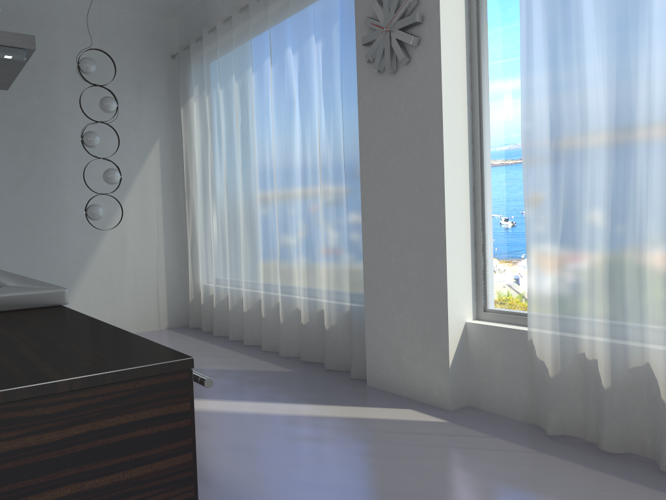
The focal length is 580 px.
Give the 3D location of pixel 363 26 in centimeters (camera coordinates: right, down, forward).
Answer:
(20, -146, 377)

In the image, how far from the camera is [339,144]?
4.22 m

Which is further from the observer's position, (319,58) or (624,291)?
(319,58)

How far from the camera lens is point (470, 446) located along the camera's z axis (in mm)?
2797

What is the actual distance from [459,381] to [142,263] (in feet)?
13.7

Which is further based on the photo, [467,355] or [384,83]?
[384,83]

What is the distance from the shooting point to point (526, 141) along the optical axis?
295 cm

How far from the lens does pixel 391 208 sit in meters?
3.65

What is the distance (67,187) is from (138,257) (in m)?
1.02

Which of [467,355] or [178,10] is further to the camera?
[178,10]

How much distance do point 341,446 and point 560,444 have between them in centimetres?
106

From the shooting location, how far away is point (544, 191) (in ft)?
9.35

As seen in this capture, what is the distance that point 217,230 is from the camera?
5.82 m

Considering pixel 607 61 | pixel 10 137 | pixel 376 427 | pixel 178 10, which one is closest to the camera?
pixel 607 61

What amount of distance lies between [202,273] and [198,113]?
5.50 ft

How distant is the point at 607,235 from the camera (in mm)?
2578

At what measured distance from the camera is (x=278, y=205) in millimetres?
4804

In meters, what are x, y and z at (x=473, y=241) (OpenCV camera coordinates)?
(0.83, -0.05, 3.43)

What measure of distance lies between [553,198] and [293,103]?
2545 mm

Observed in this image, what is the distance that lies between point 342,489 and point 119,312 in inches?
177

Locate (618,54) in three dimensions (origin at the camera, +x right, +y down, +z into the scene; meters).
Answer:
(1.25, -0.85, 2.52)

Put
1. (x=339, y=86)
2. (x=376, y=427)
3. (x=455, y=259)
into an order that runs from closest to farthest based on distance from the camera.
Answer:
(x=376, y=427) < (x=455, y=259) < (x=339, y=86)

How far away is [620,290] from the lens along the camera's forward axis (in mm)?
2575
